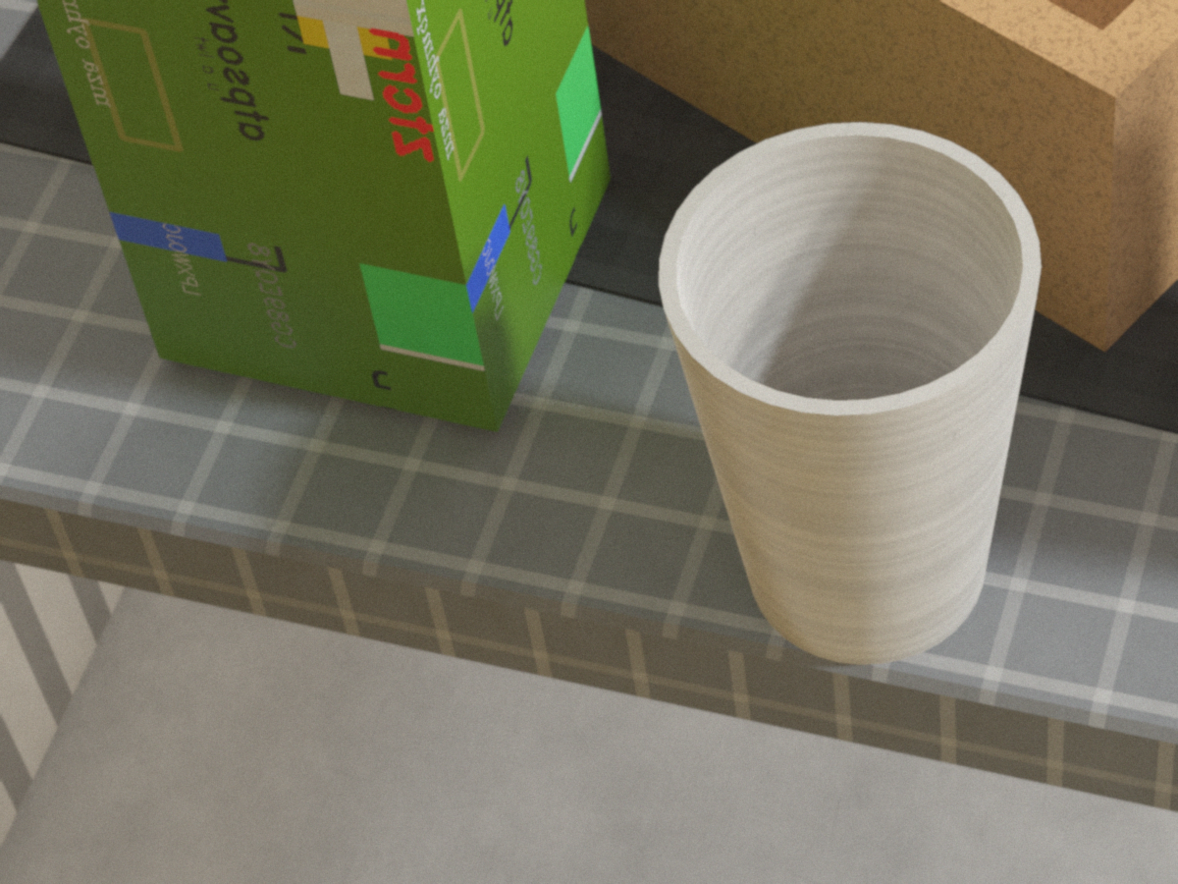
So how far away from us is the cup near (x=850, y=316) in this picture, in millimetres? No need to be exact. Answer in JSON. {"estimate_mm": 589}
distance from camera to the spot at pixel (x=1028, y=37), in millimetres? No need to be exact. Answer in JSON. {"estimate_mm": 587}
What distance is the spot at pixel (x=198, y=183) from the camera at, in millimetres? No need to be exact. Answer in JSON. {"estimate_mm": 604}
